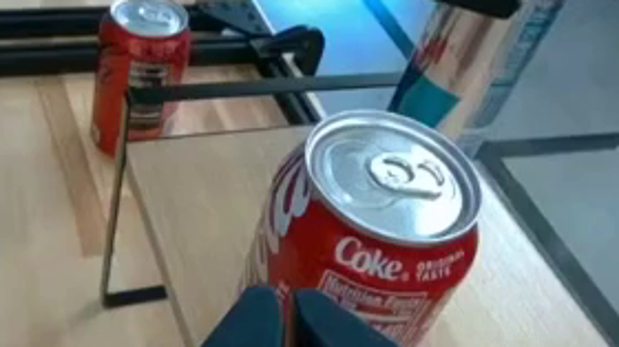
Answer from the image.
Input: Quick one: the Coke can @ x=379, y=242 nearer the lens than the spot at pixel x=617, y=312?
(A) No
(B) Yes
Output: B
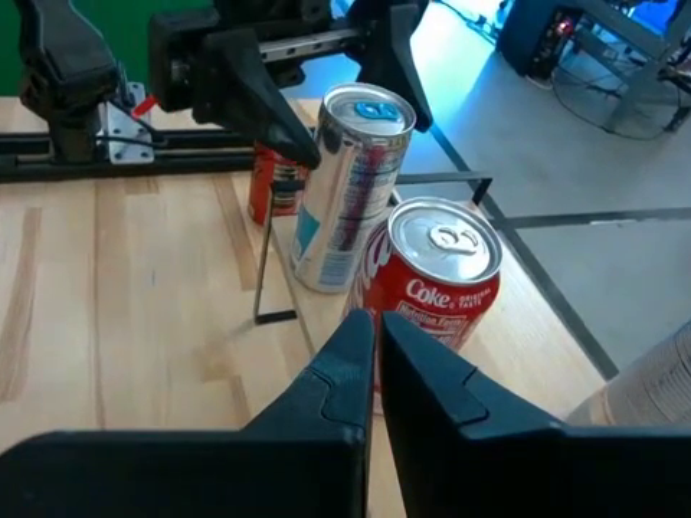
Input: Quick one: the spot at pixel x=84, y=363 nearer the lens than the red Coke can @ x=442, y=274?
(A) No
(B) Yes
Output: A
